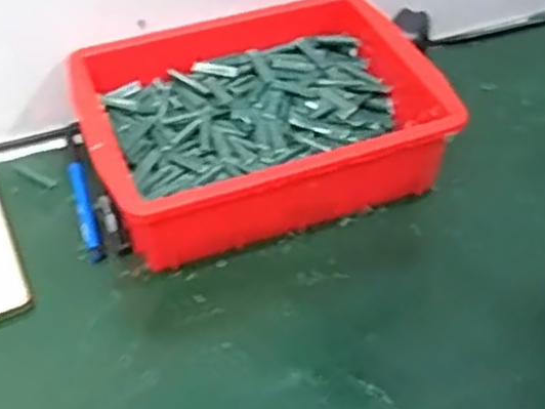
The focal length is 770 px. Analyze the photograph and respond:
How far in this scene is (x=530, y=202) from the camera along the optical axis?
59.0cm

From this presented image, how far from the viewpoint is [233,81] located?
0.61 metres

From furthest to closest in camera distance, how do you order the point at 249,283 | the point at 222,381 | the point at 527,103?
the point at 527,103
the point at 249,283
the point at 222,381

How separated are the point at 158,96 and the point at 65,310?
0.19 metres

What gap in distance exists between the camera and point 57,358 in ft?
1.54

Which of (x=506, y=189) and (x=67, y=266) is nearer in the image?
(x=67, y=266)

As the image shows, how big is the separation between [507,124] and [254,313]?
0.28 meters

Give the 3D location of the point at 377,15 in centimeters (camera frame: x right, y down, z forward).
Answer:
(8.2, -14.8, 60.5)

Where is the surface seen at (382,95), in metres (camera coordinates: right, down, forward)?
(0.086, -0.086, 0.609)

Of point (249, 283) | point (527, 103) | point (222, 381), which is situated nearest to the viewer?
point (222, 381)

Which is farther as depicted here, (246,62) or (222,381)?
(246,62)

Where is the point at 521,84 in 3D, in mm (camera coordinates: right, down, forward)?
(213, -102, 666)

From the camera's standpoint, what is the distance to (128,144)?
578 mm

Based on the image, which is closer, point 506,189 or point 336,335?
point 336,335

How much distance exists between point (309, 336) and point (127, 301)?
121 mm

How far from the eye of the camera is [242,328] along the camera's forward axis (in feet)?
1.60

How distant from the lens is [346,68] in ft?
2.06

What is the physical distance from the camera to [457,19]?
1166 millimetres

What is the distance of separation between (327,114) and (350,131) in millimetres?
23

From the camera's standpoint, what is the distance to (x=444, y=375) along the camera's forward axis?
474 millimetres

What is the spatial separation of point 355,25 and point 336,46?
2.5 centimetres

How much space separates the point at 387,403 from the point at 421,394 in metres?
0.02

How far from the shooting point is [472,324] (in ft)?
1.65
